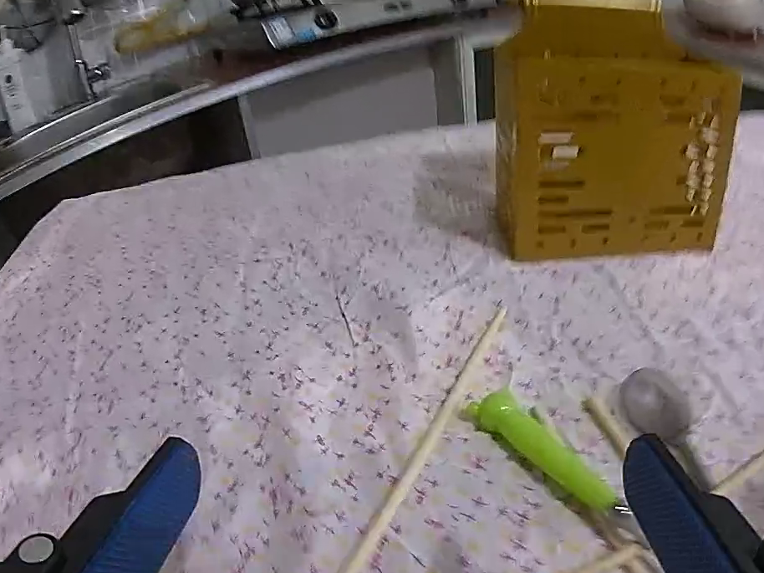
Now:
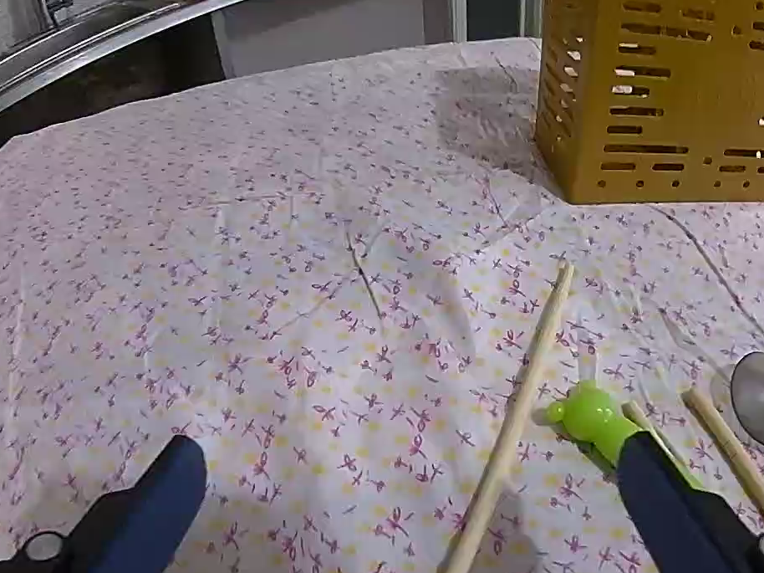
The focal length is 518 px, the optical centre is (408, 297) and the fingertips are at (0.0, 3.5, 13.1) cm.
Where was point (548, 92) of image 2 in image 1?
[499, 171]
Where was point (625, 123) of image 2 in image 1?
[553, 194]
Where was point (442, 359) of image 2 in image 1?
[393, 374]
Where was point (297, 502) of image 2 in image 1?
[280, 464]
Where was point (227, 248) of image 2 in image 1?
[245, 297]
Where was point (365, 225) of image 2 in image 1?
[349, 281]
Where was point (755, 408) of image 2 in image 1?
[641, 409]
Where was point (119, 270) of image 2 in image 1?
[161, 310]
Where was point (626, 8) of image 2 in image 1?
[542, 100]
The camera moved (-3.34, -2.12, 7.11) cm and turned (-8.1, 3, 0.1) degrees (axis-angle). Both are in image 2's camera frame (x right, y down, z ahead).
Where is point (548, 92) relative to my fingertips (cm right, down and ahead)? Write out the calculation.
Match in image 1: (499, 171)
Lens distortion: too large to triangulate
Depth ≈ 26.9 cm
Right of the camera ≈ 7.9 cm
Down from the camera ≈ -11.6 cm
From the fingertips = (right, down, depth) - fingertips = (7.9, -11.6, 26.9) - (0.0, 3.5, 13.1) = (7.9, -15.1, 13.8) cm
If I closed now, would that point be between the fingertips? no
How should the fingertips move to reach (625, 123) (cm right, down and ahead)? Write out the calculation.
Match in image 1: (553, 194)
Lens distortion: too large to triangulate
Depth ≈ 22.5 cm
Right of the camera ≈ 10.5 cm
Down from the camera ≈ -8.4 cm
From the fingertips = (right, down, depth) - fingertips = (10.5, -8.4, 22.5) - (0.0, 3.5, 13.1) = (10.5, -11.9, 9.4) cm
If I closed now, would that point be between the fingertips? no
